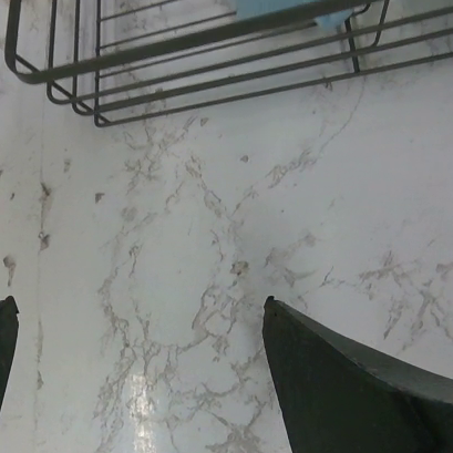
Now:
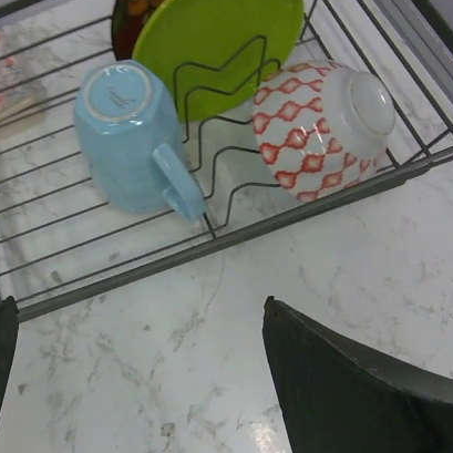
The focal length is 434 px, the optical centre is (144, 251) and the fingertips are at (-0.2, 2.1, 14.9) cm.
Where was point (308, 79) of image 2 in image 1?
out of view
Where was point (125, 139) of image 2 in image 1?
out of view
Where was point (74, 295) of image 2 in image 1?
[173, 112]
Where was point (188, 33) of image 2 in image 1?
out of view
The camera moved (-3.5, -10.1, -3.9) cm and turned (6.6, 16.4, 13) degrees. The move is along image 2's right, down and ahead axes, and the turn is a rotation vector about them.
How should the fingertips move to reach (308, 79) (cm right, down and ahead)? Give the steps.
Match in image 1: out of view, so can't triangulate
Estimated depth: about 30.1 cm
Right of the camera: about 11.5 cm
Down from the camera: about -12.1 cm
Offset = (right, down, depth) - fingertips = (11.5, -12.1, 30.1) - (-0.2, 2.1, 14.9) = (11.7, -14.2, 15.2) cm
Between the fingers? no
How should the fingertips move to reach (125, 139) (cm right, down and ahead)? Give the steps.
Match in image 1: out of view, so can't triangulate
Estimated depth: about 28.7 cm
Right of the camera = (x - centre x) * depth / focal length = (125 - 144) * 28.7 / 434 = -1.3 cm
Down from the camera = (y - centre y) * depth / focal length = (139 - 251) * 28.7 / 434 = -7.4 cm
Offset = (right, down, depth) - fingertips = (-1.3, -7.4, 28.7) - (-0.2, 2.1, 14.9) = (-1.1, -9.5, 13.8) cm
Between the fingers? no
